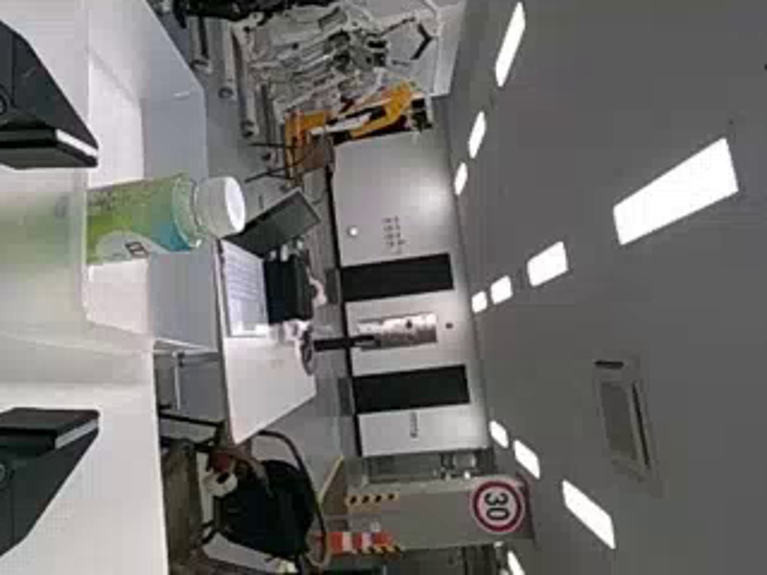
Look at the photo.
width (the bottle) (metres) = 0.050
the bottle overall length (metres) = 0.110
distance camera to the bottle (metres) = 0.356
